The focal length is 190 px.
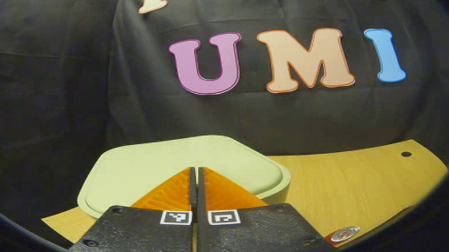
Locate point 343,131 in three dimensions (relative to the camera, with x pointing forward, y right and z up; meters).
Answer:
(0.656, 0.505, -0.051)

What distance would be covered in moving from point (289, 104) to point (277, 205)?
2.108ft

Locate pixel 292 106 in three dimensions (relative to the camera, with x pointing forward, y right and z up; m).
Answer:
(0.675, 0.267, 0.075)

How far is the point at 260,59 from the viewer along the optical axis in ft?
2.068

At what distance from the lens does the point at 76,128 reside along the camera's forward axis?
557mm

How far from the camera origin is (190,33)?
2.156 feet

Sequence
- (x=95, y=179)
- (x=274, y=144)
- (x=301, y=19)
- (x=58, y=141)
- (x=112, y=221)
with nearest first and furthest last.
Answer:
1. (x=112, y=221)
2. (x=95, y=179)
3. (x=58, y=141)
4. (x=301, y=19)
5. (x=274, y=144)

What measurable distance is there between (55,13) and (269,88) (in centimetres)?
94.8

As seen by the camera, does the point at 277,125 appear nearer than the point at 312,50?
No

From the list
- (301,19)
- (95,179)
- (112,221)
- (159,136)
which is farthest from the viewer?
(159,136)

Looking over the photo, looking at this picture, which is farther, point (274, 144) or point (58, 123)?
point (274, 144)

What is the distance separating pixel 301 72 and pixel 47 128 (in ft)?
3.157

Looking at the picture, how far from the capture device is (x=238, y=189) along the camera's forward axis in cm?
12.0

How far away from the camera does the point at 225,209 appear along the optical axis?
94 mm

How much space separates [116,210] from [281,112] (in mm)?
691

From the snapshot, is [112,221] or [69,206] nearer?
[112,221]

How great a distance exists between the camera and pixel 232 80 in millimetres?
687

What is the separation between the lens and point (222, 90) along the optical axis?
2.357 feet

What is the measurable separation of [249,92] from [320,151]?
0.433m

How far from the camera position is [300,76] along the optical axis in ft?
2.024

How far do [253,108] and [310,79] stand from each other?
0.262m

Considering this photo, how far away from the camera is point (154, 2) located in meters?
0.660

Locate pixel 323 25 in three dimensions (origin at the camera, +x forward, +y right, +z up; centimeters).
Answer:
(54.2, 41.6, 42.1)
